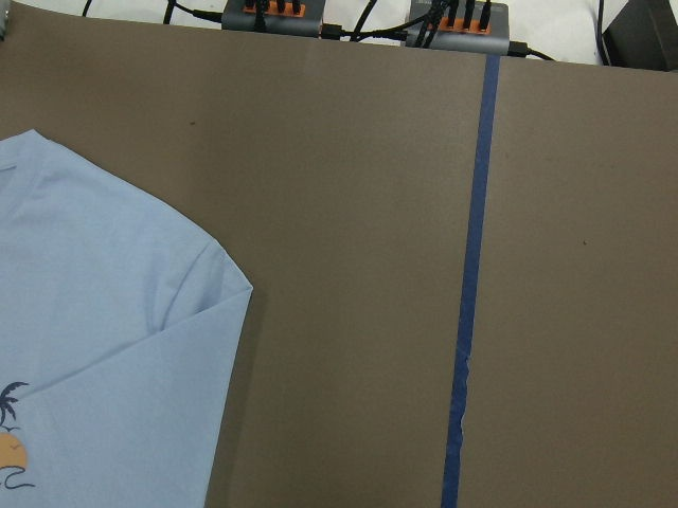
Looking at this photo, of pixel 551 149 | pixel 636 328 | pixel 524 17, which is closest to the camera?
pixel 636 328

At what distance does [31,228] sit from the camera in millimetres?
356

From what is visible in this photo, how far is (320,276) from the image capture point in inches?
13.52

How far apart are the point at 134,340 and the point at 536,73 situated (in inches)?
13.77

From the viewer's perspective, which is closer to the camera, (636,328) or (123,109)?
(636,328)

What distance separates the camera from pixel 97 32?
1.255 feet

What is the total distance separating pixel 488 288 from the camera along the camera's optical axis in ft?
1.11

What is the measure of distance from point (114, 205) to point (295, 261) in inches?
5.47

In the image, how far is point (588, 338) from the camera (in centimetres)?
33.0

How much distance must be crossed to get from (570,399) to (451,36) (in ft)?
1.06

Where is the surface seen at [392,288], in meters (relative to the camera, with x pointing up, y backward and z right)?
(-0.025, -0.340, 0.036)

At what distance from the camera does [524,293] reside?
0.34 meters

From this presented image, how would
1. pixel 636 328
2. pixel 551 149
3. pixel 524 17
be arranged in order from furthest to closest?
pixel 524 17 → pixel 551 149 → pixel 636 328

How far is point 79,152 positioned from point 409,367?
0.29 m

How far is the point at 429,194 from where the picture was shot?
1.152 feet

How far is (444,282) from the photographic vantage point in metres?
0.34

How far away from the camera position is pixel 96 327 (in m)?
0.34

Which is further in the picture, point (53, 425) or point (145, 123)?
point (145, 123)

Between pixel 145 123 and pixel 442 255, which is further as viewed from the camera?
pixel 145 123

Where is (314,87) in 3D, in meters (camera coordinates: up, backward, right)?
(0.124, -0.369, -0.020)

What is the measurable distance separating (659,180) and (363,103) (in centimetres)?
21.8

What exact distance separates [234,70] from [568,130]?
0.25 m

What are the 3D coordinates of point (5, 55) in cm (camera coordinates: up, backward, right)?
(15.5, -38.1, -26.2)
